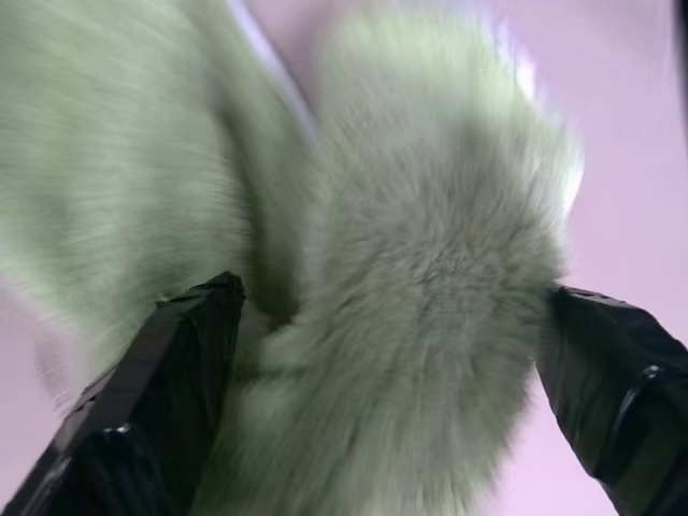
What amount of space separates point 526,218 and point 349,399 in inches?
2.18

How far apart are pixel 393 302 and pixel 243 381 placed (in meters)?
0.034

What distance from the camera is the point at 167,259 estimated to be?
9.6 cm

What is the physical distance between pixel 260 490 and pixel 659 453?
0.064m

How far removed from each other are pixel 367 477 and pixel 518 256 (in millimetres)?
54

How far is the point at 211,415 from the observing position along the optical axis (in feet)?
0.251

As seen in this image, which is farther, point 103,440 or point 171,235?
point 171,235

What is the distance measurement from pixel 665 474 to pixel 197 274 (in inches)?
3.63

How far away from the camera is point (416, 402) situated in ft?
0.270

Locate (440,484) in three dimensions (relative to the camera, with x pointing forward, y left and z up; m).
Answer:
(0.082, -0.019, -0.044)

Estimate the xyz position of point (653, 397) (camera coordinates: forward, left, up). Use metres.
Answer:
(0.061, -0.046, -0.020)

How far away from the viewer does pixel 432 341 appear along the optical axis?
0.280 feet

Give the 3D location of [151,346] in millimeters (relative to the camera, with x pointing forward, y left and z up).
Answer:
(66, 30, -14)

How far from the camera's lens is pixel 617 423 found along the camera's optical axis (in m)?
0.067

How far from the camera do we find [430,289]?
0.086m

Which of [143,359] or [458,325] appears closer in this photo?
[143,359]

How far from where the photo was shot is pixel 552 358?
0.085m

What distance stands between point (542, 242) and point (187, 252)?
0.262 feet

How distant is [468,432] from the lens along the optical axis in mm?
84

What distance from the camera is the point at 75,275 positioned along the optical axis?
0.306 ft

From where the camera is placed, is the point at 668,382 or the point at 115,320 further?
the point at 115,320
